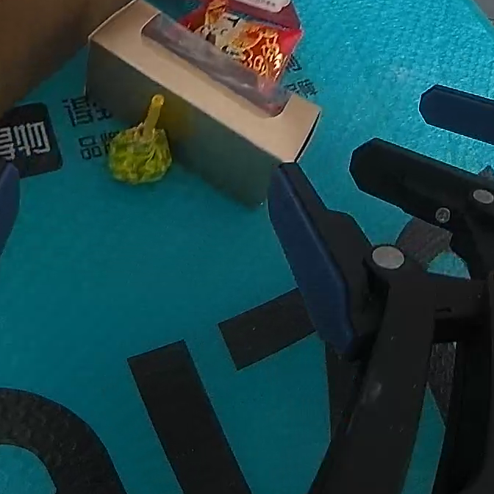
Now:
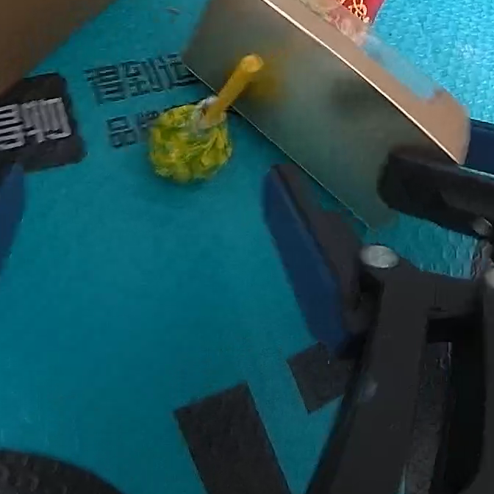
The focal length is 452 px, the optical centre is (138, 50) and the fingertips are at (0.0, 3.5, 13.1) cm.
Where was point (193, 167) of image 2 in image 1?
[140, 173]
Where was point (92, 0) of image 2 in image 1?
[68, 48]
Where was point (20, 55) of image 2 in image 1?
[13, 91]
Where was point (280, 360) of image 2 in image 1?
[212, 324]
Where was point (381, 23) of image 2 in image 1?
[316, 53]
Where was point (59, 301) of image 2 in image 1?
[40, 273]
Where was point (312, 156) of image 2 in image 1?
[235, 164]
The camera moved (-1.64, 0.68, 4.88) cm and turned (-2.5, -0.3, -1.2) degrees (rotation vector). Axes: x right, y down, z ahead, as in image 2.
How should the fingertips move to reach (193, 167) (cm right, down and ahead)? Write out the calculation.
Match in image 1: (140, 173)
Lens distortion: small
Corrected for the turn = (140, 173) rotated by (2.5, 0.3, 1.2) degrees = (140, 152)
Parallax in x = 140 - 193 = -53 px
Pixels from centre = 140 - 138 = 2 px
Depth = (focal length * move right - pixels from centre * move ahead) / parallax = (452 * (-1.64) - 2 * 4.88) / (-53) = (-741.28 - 9.76) / (-53) = -751.04 / (-53) = 14.2 cm
Right of the camera = (x - centre x) * depth / focal length = (193 - 138) * 14.2 / 452 = 1.7 cm
Down from the camera = (y - centre y) * depth / focal length = (167 - 50) * 14.2 / 452 = 3.7 cm
From the fingertips = (right, down, depth) - fingertips = (1.7, 3.7, 14.2) - (0.0, 3.5, 13.1) = (1.7, 0.2, 1.1) cm
Would closing now pinch that exact spot? maybe
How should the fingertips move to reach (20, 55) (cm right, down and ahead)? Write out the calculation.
Match in image 1: (13, 91)
Lens distortion: too large to triangulate
Depth by eye: about 15.3 cm
Right of the camera = (x - centre x) * depth / focal length = (20 - 138) * 15.3 / 452 = -4.0 cm
Down from the camera = (y - centre y) * depth / focal length = (55 - 50) * 15.3 / 452 = 0.2 cm
From the fingertips = (right, down, depth) - fingertips = (-4.0, 0.2, 15.3) - (0.0, 3.5, 13.1) = (-4.0, -3.3, 2.2) cm
Would closing now pinch that exact spot? no
